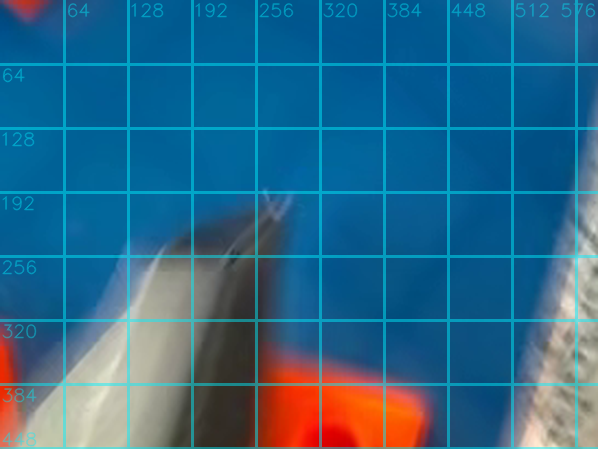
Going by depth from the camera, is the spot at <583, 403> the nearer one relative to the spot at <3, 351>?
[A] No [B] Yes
B
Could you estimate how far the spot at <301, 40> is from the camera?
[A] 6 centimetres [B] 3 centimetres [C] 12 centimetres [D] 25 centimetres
C
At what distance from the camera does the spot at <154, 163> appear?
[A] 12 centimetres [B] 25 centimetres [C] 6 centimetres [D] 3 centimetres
A
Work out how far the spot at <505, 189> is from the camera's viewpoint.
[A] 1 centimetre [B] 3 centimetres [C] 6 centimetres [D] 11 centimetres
D
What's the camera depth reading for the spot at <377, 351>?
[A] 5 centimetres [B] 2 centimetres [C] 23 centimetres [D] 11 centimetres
D
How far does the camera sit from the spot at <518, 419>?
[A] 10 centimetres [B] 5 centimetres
A
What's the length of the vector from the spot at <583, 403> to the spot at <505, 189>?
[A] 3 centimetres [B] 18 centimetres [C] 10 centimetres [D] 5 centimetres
A
